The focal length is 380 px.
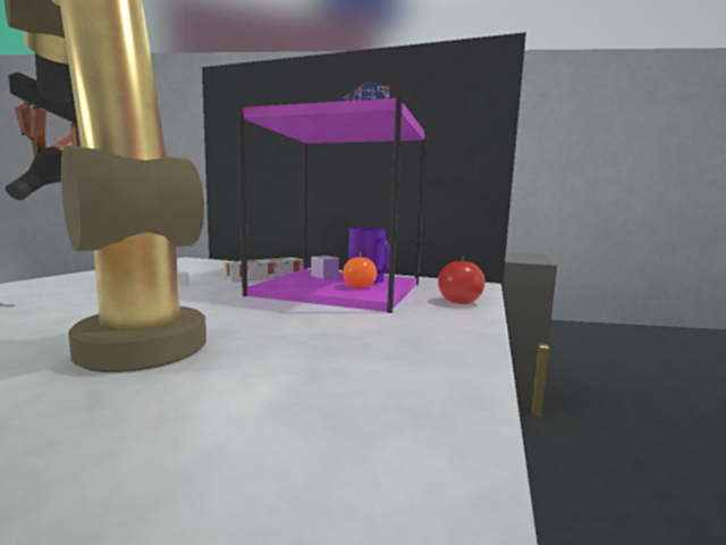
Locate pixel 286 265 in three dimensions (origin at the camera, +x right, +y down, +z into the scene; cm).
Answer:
(-18.0, -1.7, 88.6)

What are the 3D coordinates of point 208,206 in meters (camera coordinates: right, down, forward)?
(-0.513, -0.220, 1.249)

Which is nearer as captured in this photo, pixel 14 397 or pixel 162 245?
pixel 14 397

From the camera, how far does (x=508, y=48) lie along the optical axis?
0.907 metres

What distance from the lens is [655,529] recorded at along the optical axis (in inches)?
49.90

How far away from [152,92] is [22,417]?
32.4cm

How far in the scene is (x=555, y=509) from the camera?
134.3 cm

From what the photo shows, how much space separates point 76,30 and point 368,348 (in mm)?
440

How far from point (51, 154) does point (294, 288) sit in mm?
511

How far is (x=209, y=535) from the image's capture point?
18.7 cm

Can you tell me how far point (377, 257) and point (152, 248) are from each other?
44.1 cm

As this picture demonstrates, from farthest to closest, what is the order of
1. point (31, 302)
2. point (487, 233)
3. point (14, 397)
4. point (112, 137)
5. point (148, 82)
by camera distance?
point (487, 233), point (31, 302), point (148, 82), point (112, 137), point (14, 397)

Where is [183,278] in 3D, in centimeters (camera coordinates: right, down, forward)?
(-35.9, 1.2, 75.4)

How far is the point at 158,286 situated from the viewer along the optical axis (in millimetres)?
390

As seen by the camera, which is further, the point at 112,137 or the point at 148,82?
the point at 148,82

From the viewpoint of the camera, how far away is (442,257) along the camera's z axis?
40.51 inches

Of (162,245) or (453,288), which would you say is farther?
(453,288)

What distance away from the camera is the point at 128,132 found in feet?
1.210

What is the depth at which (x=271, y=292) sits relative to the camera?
26.29 inches

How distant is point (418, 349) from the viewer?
0.448 metres

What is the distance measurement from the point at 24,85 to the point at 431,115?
82.8 centimetres

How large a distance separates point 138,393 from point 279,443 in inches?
5.88

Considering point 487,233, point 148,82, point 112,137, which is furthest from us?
point 487,233
